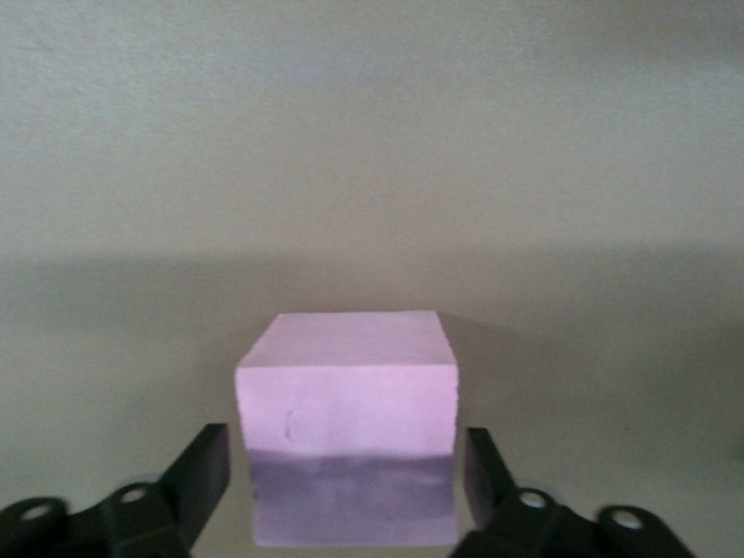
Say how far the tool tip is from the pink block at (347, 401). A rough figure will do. I estimate 5 cm.
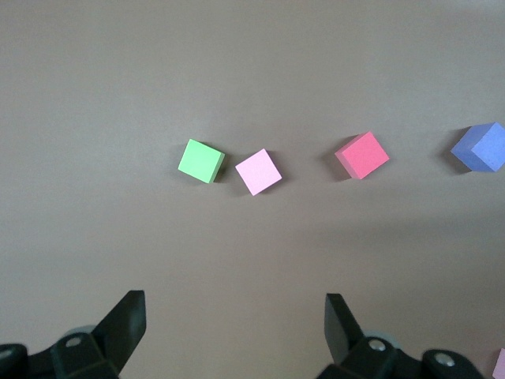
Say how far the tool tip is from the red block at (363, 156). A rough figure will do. I estimate 43 cm.
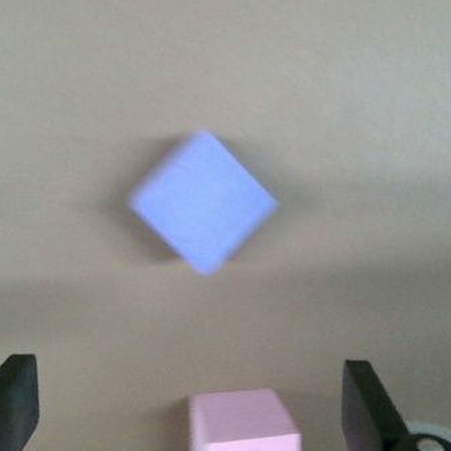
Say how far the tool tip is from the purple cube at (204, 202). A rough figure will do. I estimate 14 cm.
